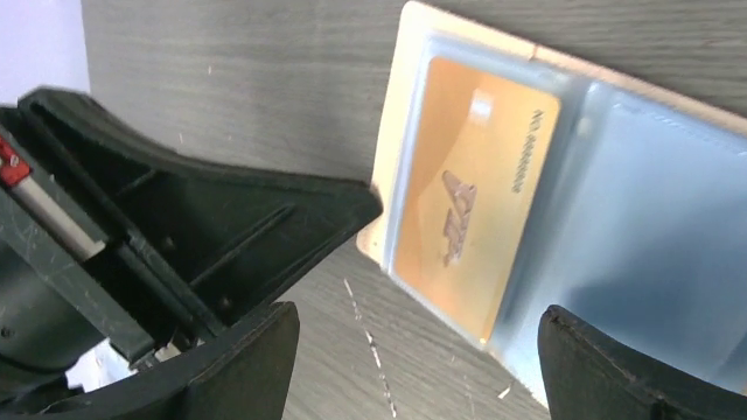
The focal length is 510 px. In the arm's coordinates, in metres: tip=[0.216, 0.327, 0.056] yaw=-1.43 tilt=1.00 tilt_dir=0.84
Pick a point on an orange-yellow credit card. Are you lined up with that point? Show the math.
Orange-yellow credit card: pixel (487, 116)
Going straight down, the gripper lands at: (485, 297)
Error right in the picture ≈ 0.002 m
Error up in the picture ≈ 0.060 m
Picture right, in the arm's axes = (cos(yaw), sin(yaw)) = (cos(-1.43), sin(-1.43)) = (0.140, -0.990)
Picture up, in the arm's axes = (-sin(yaw), cos(yaw)) = (0.990, 0.140)
Move = error right * picture right + error up * picture up = 0.002 * (0.140, -0.990) + 0.060 * (0.990, 0.140) = (0.060, 0.006) m
Goal = tip + move = (0.216, 0.327) + (0.060, 0.006) = (0.276, 0.333) m
Length of the move = sqrt(0.060^2 + 0.006^2) = 0.060 m
Lined up (within 0.02 m)? 0.060 >= 0.02, so no
